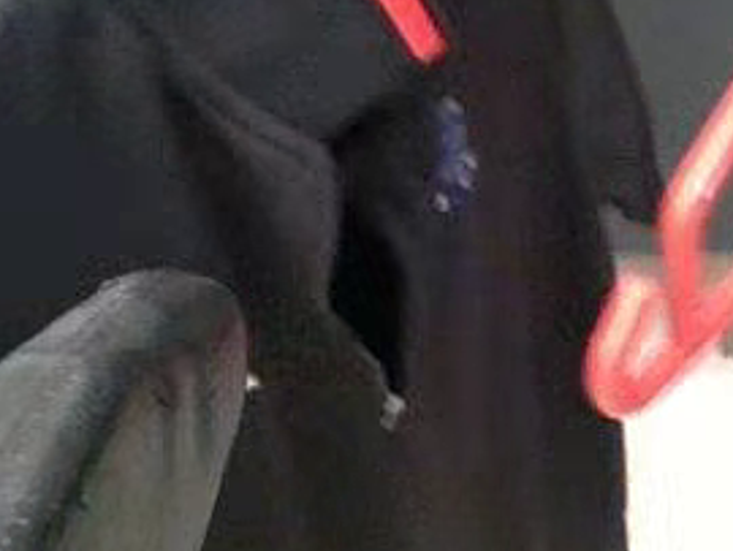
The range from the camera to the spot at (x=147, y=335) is 8.6 cm.
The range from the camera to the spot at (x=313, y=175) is 30.9 cm.
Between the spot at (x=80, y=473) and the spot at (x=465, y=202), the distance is 37.8 cm.
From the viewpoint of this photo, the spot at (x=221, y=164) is 30.5 cm away.
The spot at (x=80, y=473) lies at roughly 7.0 cm from the camera.
